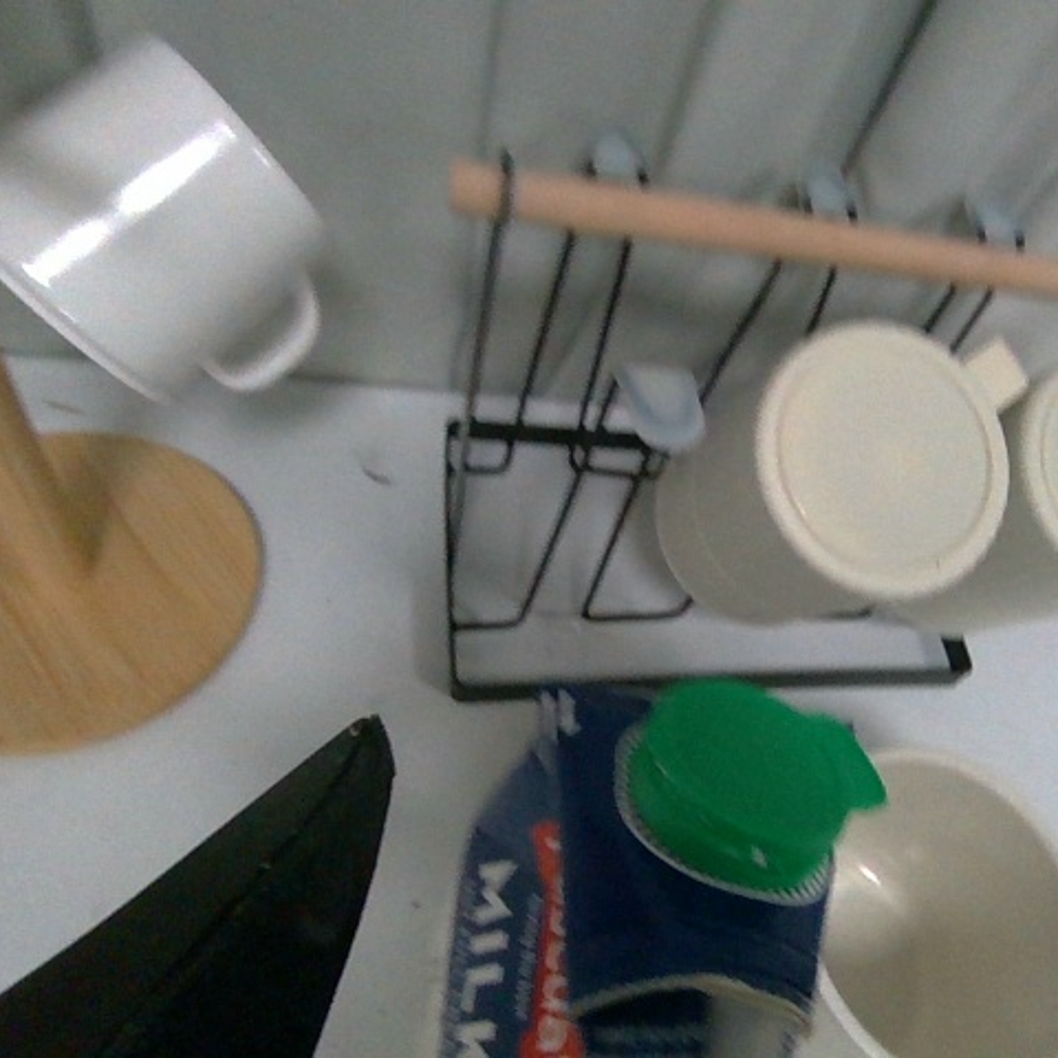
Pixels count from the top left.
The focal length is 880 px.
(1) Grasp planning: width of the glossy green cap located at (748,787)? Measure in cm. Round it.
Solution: about 3 cm
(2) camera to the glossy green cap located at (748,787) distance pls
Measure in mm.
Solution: about 115 mm
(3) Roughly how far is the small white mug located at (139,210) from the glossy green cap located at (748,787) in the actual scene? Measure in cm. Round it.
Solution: about 20 cm
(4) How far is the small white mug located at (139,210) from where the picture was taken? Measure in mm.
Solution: about 208 mm
